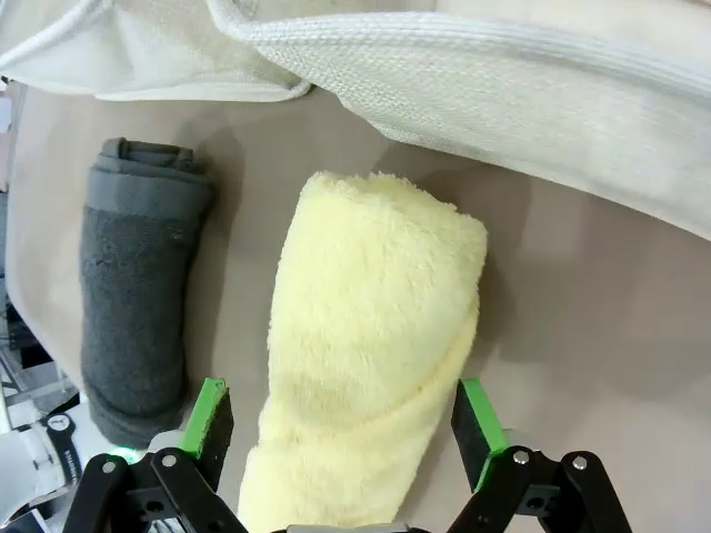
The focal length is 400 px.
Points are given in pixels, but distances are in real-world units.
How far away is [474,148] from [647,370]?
12.7 cm

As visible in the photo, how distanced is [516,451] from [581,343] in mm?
87

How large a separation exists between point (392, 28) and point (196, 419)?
11.7 cm

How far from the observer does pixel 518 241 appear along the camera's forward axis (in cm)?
16.9

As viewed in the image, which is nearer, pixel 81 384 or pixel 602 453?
pixel 602 453

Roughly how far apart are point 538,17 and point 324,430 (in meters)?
0.199

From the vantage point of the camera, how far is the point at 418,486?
0.678 ft

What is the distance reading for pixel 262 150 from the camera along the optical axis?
0.740 ft

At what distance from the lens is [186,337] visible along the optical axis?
0.909ft

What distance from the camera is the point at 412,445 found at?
0.148 metres

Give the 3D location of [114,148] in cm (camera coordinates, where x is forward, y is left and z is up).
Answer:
(18.9, 13.5, 7.0)

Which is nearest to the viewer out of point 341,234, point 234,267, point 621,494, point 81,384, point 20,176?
point 341,234

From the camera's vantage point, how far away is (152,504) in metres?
0.089

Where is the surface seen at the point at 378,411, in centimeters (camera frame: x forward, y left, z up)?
(13.5, -0.7, -4.8)

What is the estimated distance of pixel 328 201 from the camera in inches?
5.05

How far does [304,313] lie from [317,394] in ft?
0.096

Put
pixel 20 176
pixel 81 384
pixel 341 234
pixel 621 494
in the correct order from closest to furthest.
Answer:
pixel 341 234, pixel 621 494, pixel 81 384, pixel 20 176

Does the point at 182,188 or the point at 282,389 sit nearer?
the point at 282,389

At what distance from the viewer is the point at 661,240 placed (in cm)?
13.9

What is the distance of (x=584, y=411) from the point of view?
16.2 cm

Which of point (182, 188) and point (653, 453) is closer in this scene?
point (653, 453)

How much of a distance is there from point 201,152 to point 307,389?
0.187 m

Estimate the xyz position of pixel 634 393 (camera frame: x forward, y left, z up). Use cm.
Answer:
(15.0, -12.9, -5.5)
